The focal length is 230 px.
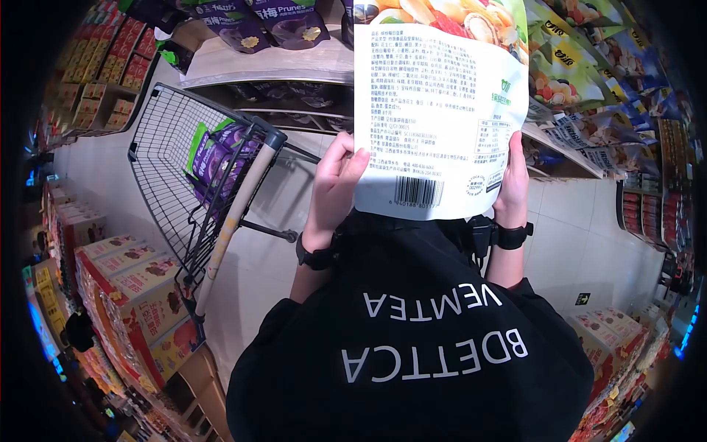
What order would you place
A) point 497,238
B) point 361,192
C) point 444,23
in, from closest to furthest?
1. point 444,23
2. point 361,192
3. point 497,238

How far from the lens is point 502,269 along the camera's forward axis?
0.301 meters

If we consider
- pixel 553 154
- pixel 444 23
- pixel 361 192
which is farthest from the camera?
pixel 553 154

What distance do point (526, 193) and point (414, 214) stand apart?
6.48 inches

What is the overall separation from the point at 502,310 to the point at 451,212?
0.123m

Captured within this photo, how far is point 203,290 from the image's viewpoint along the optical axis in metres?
0.398

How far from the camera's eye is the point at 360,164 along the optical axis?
21.2cm

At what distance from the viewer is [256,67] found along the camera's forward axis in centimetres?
49.4

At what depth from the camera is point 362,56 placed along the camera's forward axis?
165 mm

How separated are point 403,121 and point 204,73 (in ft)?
2.500

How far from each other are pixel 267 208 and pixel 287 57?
1021 millimetres

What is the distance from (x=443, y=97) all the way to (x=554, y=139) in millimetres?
624

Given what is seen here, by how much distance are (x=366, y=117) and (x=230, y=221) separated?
12.87 inches

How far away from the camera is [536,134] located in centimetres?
49.7

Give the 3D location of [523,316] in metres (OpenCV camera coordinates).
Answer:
(0.169, 0.105, 0.180)

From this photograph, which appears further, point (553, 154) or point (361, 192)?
point (553, 154)

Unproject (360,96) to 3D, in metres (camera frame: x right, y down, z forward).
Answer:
(-0.004, -0.111, 0.185)

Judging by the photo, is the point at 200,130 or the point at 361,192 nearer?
the point at 361,192

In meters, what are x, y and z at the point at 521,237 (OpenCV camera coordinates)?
(0.230, 0.028, 0.274)

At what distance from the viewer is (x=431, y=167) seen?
20.5 centimetres

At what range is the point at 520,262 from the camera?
0.296 m

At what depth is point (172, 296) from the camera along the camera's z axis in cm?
107.4
